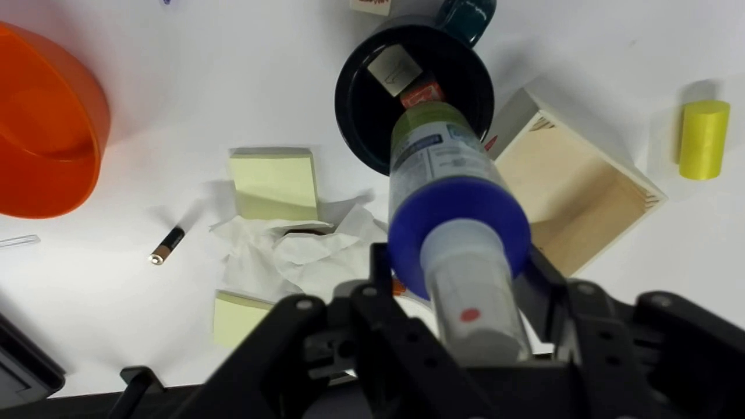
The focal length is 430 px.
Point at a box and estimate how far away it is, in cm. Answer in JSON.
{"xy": [578, 185], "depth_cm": 40.1}
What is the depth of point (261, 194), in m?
0.42
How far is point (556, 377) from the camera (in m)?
0.09
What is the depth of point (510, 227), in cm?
15.2
